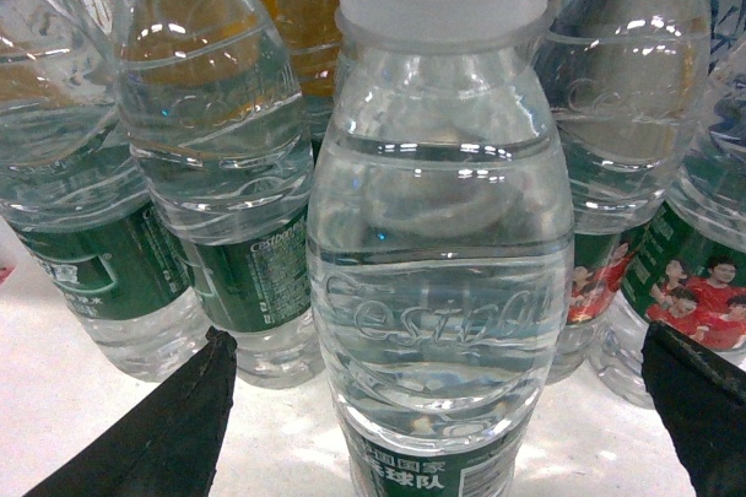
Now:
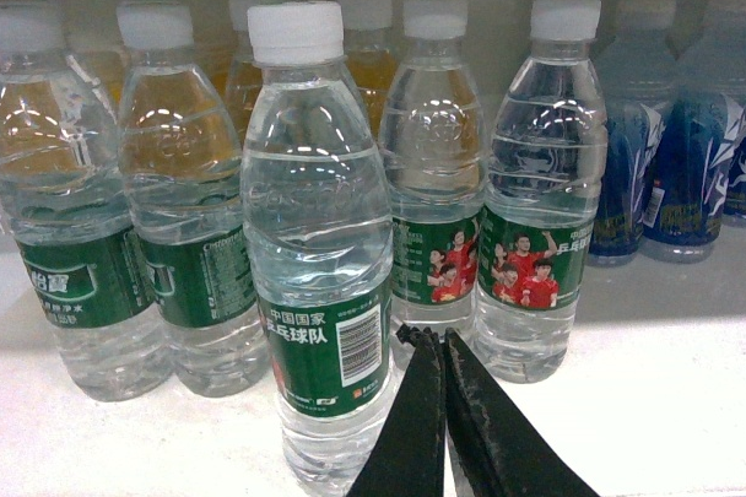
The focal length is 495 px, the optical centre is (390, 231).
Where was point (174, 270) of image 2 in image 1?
[213, 272]
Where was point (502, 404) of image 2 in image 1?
on the gripper
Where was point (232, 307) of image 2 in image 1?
[290, 309]
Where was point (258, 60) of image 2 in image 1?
[350, 18]
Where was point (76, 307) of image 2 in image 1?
[94, 299]
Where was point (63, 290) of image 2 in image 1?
[74, 281]
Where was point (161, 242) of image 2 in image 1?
[192, 240]
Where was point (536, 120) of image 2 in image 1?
out of view
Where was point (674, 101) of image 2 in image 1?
out of view
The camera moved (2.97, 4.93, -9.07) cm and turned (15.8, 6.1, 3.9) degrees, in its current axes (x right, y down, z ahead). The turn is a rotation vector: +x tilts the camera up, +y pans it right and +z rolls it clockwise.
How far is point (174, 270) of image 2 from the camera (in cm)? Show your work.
Match in image 1: (213, 272)
Lens distortion: small
Without the rotation = (213, 272) rotated by (-15.8, -6.1, -3.9) degrees = (144, 438)
Parallax in y = 438 - 270 = 168 px
Pixels from centre = 438 - 231 = 207 px
Depth = (focal length * move down - pixels from centre * move ahead) / parallax = (495 * 4.93 - 207 * (-9.07)) / 168 = (2440.35 - (-1877.49)) / 168 = 4317.84 / 168 = 25.7 cm
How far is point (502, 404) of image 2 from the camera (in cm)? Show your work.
Match in image 1: it moves with the camera, so can't triangulate
Depth ≈ 7.6 cm
